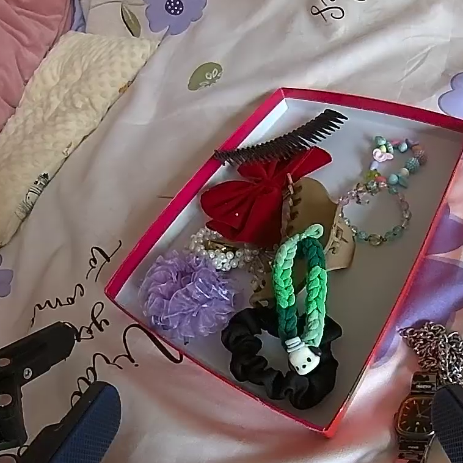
farthest of the purple scrunchie at (x=189, y=300) and the wristwatch = the purple scrunchie
the purple scrunchie at (x=189, y=300) width estimate = 6.3 centimeters
the black scrunchie at (x=261, y=366) z-depth = 22.4 centimeters
distance between the wristwatch at (x=412, y=435) and the purple scrunchie at (x=189, y=300) = 17.0 centimeters
